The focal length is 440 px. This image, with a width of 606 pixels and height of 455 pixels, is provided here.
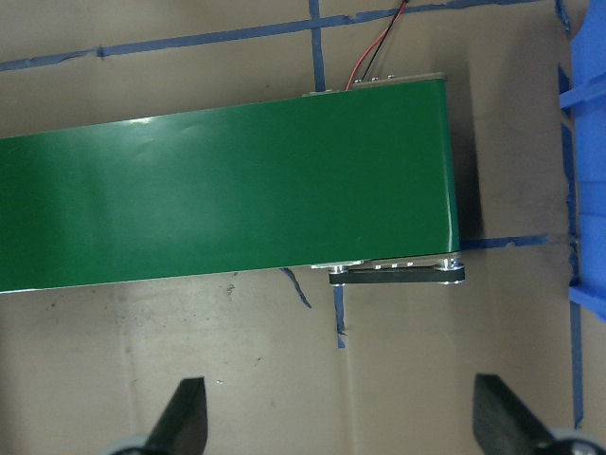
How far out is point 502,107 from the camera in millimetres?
436

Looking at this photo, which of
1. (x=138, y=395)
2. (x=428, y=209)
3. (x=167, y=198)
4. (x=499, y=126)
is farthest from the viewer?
(x=138, y=395)

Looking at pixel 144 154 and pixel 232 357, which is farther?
pixel 232 357

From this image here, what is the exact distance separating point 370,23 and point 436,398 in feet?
1.296

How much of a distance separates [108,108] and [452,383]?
0.473m

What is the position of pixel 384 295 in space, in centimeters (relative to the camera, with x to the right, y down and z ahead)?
(8.4, 7.2, 46.6)

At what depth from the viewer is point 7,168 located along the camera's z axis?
1.397ft

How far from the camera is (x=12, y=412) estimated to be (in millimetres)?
527

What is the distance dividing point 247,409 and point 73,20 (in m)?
0.468

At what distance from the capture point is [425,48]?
1.438 ft

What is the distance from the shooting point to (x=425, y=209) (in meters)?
0.385

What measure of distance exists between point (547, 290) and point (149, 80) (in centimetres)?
47.0

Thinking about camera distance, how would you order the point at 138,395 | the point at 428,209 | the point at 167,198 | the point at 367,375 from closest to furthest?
the point at 428,209, the point at 167,198, the point at 367,375, the point at 138,395

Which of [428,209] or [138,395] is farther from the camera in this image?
[138,395]

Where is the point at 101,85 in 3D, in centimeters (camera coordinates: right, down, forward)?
(-22.1, -15.4, 47.8)

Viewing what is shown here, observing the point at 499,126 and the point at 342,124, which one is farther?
the point at 499,126

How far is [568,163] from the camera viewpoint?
434mm

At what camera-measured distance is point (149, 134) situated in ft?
1.331

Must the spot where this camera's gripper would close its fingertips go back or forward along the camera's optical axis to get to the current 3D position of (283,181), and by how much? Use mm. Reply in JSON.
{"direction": "forward", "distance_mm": 238}

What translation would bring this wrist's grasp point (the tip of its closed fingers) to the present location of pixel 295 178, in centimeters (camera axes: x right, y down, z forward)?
(-2.0, -10.2, 23.6)

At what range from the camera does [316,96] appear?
0.385 meters

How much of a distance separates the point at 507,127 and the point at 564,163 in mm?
67

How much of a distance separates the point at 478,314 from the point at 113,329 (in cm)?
40.3

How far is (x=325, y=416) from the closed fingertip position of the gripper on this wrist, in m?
0.357

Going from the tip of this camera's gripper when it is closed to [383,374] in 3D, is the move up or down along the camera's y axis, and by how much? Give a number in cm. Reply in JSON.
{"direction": "down", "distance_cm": 10.1}

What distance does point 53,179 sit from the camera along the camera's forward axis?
42.1cm

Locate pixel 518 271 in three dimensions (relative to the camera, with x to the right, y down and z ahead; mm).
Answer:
(217, 45, 448)
